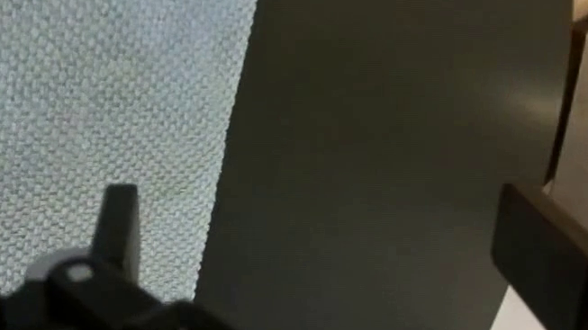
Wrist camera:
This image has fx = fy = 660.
Of the spot at (11,259) and the spot at (406,315), nearest the camera position is the spot at (11,259).
From the camera's viewpoint, the farther of the spot at (585,67) and the spot at (193,278) is the spot at (585,67).
The distance from the camera to the spot at (546,298) is 5.9 inches.
